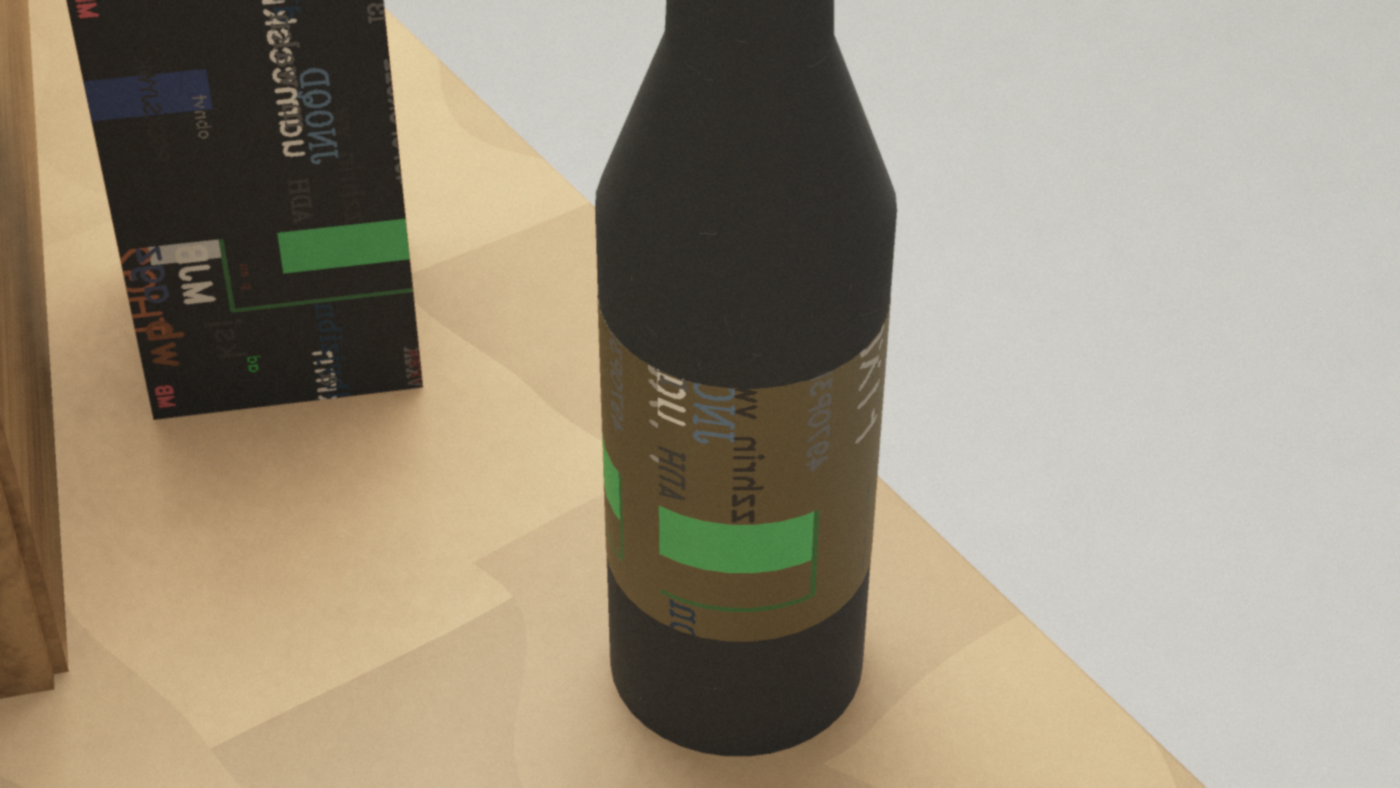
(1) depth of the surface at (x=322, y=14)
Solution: Its depth is about 56.1 cm.
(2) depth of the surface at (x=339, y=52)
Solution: Its depth is about 56.9 cm.
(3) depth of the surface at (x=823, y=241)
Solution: Its depth is about 46.2 cm.
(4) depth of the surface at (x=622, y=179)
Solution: Its depth is about 46.9 cm.
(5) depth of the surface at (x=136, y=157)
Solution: Its depth is about 57.9 cm.
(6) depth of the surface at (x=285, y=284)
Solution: Its depth is about 61.3 cm.
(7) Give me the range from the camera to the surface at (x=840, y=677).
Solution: That's 55.5 cm.
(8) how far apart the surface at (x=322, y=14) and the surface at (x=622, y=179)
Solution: It's about 12.5 cm.
